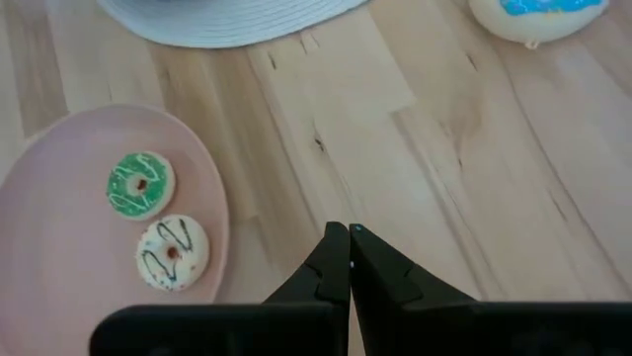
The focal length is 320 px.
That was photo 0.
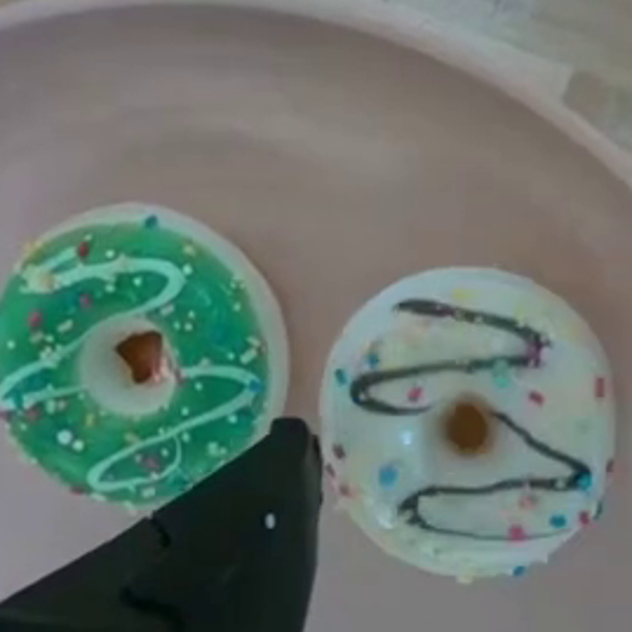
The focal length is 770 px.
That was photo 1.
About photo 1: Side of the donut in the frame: right.
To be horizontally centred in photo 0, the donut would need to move right.
